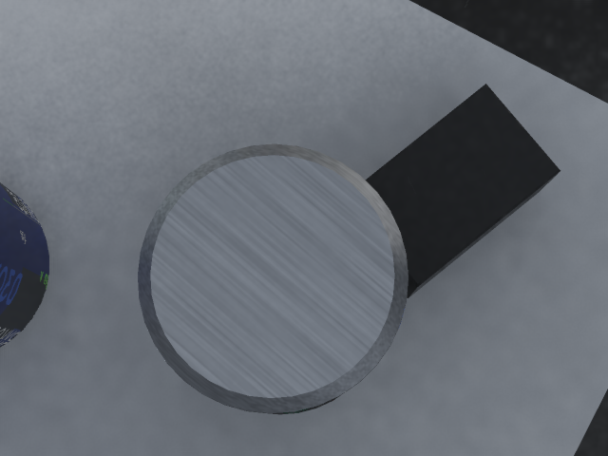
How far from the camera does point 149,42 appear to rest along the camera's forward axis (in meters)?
0.457

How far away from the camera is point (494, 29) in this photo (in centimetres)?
62.6

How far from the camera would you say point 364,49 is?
45.6cm

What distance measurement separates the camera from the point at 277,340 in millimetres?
330

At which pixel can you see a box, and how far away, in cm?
(460,182), 40.8 cm

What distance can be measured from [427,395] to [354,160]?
89mm

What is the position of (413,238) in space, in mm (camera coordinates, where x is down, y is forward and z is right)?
(4, 405, 36)

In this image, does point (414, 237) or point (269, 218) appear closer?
point (269, 218)

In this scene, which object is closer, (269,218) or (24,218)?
(269,218)

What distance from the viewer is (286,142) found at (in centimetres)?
45.1

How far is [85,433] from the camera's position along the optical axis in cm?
43.5

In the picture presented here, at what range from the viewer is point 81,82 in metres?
0.455

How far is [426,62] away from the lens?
455mm

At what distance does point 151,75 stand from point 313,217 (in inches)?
5.66

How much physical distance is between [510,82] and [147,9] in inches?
5.40

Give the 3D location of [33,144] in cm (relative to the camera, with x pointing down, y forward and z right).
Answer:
(-3.0, 45.1, -9.9)

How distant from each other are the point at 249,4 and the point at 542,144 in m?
0.120
